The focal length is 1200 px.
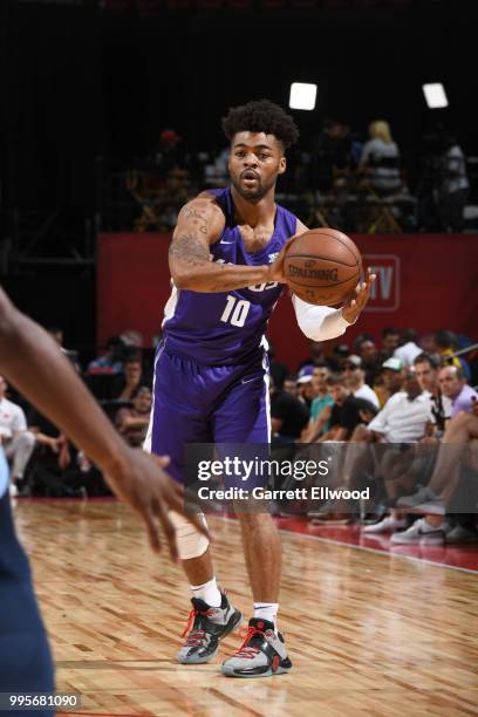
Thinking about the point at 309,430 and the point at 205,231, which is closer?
the point at 205,231

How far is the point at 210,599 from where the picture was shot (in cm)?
483

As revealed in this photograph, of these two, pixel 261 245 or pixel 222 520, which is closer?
pixel 261 245

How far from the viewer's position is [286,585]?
22.5 feet

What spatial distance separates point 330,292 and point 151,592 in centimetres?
268

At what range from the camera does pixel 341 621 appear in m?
5.59

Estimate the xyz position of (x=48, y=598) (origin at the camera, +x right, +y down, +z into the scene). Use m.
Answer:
(-0.99, 1.24, 6.22)

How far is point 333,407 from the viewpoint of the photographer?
10.8 metres

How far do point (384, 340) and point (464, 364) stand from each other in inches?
85.1

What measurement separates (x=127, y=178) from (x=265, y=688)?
1194 centimetres

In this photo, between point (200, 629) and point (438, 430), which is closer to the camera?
point (200, 629)

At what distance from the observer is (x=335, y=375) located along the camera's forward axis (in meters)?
10.9

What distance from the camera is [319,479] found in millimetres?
9758

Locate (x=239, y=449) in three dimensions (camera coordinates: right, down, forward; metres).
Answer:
(0.00, 0.36, 4.72)

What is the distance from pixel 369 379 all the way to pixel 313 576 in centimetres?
479

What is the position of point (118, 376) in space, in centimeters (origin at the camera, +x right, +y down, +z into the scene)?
(-131, 20, 1312)

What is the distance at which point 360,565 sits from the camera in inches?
306

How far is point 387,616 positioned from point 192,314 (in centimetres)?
193

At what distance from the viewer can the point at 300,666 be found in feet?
15.0

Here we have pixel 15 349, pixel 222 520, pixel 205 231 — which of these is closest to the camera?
pixel 15 349

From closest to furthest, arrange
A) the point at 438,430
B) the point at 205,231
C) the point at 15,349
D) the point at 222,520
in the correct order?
the point at 15,349, the point at 205,231, the point at 438,430, the point at 222,520

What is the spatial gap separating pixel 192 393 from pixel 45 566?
10.4ft

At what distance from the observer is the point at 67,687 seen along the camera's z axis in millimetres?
4113
